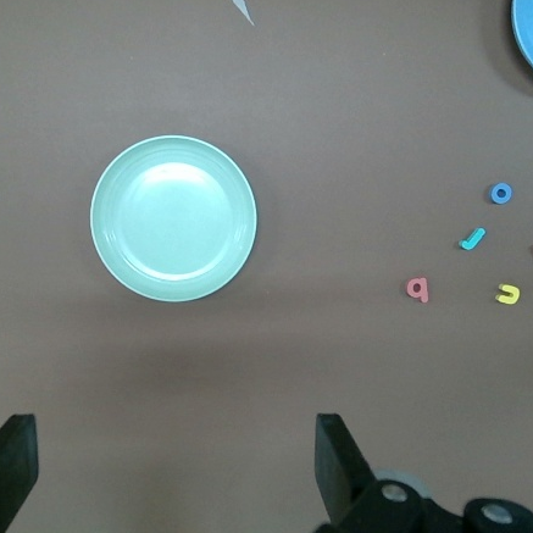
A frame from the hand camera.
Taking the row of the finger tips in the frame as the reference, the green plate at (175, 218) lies above it.
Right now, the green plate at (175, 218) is 43.1 cm from the gripper tips.
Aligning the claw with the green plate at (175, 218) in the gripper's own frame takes 3.0 cm left and 5.8 cm up.
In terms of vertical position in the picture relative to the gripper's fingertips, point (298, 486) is further down.
